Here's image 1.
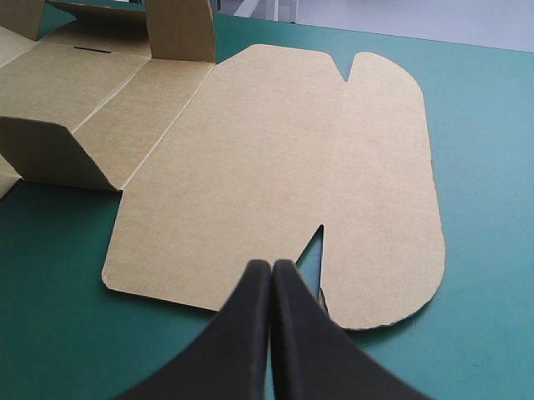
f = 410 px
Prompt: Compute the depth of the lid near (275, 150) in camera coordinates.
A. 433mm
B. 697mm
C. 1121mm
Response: A. 433mm

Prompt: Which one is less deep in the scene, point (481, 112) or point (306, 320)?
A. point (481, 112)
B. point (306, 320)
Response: B. point (306, 320)

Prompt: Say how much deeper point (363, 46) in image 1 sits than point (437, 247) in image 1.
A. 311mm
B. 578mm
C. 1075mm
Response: A. 311mm

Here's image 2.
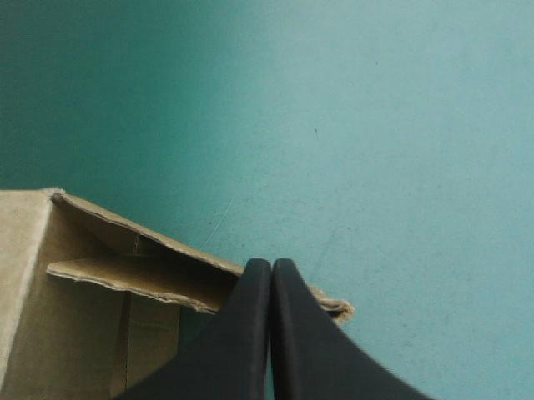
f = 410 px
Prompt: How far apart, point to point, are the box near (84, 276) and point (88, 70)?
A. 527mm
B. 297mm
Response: B. 297mm

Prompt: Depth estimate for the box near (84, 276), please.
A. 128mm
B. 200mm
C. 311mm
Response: A. 128mm

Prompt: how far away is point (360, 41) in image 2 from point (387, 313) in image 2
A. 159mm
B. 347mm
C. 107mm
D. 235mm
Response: D. 235mm

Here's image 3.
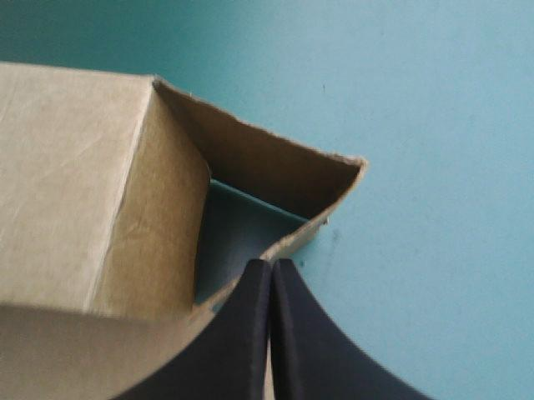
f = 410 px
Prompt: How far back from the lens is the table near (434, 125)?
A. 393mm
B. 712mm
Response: A. 393mm

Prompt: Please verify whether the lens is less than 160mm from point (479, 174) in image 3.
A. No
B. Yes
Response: A. No

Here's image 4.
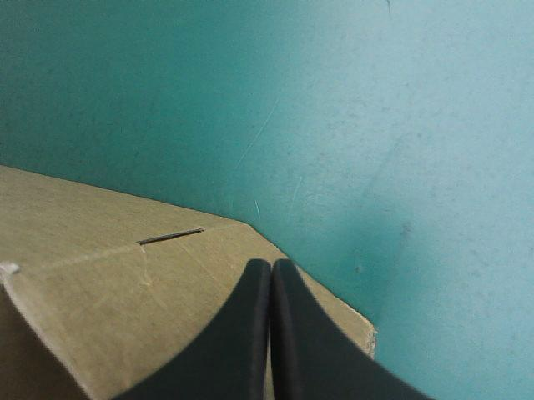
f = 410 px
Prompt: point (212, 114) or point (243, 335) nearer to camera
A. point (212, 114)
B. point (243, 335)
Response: B. point (243, 335)

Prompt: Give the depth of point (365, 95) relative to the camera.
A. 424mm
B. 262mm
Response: B. 262mm

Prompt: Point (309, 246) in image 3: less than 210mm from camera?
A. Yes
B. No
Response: B. No

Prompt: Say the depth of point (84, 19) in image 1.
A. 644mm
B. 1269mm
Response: A. 644mm

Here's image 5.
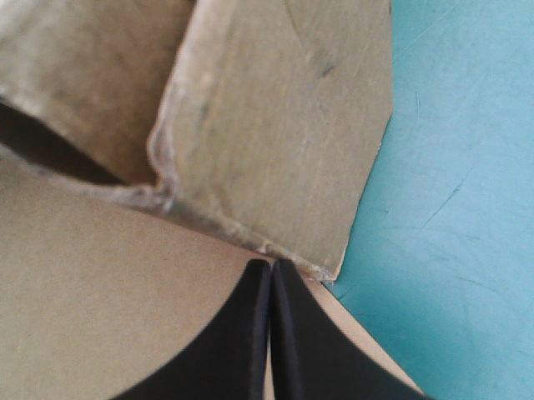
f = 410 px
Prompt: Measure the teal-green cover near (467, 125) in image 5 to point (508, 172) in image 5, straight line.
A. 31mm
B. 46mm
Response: A. 31mm

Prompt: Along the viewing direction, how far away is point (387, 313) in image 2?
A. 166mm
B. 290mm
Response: B. 290mm

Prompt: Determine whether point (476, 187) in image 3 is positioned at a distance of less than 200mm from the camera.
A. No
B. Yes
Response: A. No

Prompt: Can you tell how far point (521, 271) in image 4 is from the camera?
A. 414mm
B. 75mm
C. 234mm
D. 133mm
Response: C. 234mm

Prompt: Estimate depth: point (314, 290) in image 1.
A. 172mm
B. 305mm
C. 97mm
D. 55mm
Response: B. 305mm

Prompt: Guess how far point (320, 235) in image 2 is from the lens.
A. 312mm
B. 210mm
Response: A. 312mm

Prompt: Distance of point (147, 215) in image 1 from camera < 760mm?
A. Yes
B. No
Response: A. Yes

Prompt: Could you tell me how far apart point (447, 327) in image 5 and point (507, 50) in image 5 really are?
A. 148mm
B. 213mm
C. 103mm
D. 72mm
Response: A. 148mm

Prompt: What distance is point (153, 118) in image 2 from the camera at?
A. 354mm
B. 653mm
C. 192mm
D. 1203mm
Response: A. 354mm

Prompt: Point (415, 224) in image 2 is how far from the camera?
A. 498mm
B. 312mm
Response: B. 312mm

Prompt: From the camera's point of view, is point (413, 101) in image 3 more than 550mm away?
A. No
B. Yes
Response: A. No

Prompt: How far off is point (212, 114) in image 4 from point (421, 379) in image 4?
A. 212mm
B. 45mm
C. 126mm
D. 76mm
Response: A. 212mm

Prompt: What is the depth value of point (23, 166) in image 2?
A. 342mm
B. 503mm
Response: A. 342mm

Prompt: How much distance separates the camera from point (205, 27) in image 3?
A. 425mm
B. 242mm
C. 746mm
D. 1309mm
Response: A. 425mm

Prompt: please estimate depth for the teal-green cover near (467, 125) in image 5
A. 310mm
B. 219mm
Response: B. 219mm

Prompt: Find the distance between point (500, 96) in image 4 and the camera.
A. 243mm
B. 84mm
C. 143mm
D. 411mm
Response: A. 243mm

